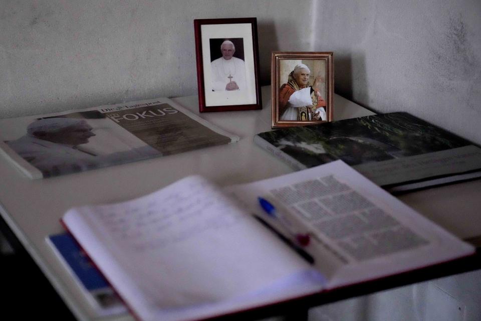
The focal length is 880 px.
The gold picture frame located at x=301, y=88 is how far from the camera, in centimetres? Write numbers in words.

One hundred seventy-nine centimetres

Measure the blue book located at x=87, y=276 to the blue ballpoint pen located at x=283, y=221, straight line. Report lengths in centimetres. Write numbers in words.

Thirty-two centimetres

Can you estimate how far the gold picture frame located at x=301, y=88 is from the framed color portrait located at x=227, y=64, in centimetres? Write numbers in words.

Eighteen centimetres

